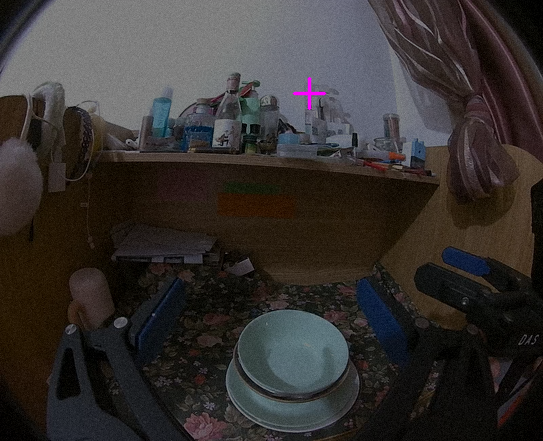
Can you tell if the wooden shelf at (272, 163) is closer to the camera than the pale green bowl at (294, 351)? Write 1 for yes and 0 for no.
0

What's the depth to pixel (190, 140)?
0.325 m

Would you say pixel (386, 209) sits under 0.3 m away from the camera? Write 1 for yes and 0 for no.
0

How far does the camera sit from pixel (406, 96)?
0.499 m

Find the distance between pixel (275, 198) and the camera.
0.560 m

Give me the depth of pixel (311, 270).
0.617 m

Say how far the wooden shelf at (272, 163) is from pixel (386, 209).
0.475 m

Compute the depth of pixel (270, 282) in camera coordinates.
0.538 m

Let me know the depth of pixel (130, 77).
0.433 m

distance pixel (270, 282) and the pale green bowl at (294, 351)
0.276 m

